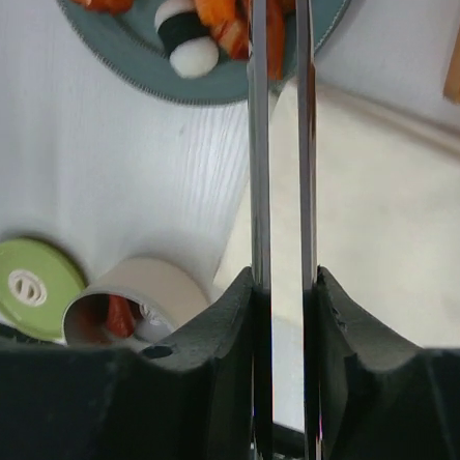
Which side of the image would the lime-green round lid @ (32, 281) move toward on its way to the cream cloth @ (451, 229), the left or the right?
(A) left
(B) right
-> B
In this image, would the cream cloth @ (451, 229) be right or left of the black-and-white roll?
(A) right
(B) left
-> A
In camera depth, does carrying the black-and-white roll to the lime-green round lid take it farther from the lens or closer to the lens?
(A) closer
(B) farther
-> B
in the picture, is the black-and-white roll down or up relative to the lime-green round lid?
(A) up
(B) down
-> A
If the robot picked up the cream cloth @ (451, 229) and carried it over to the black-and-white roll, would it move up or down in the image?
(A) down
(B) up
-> B
